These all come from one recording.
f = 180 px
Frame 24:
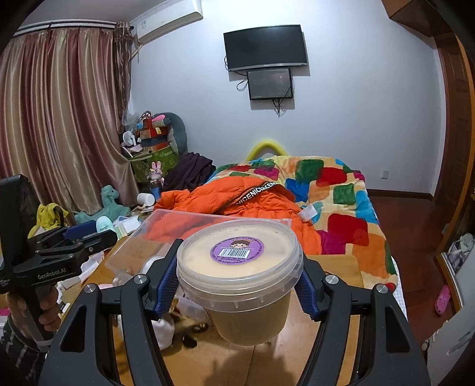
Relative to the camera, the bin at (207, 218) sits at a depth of 0.306 metres.
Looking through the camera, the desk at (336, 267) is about 0.256 metres away.
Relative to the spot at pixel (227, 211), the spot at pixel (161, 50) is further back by 1.026 metres.
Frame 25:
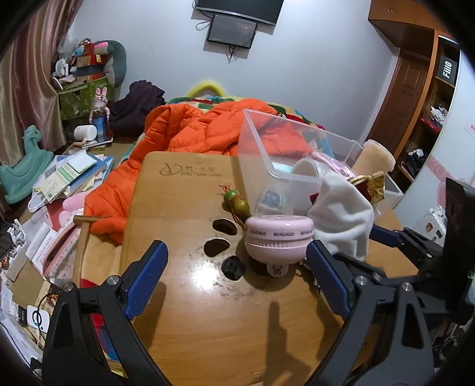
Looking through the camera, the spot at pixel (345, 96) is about 1.698 metres away.
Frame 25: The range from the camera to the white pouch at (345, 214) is 0.143 metres.
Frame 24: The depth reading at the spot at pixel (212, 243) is 0.089 metres.
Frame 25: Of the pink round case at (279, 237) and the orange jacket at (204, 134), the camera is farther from the orange jacket.
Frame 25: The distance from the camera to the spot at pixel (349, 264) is 0.122 metres.
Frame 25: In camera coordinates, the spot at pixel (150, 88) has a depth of 0.801 metres.
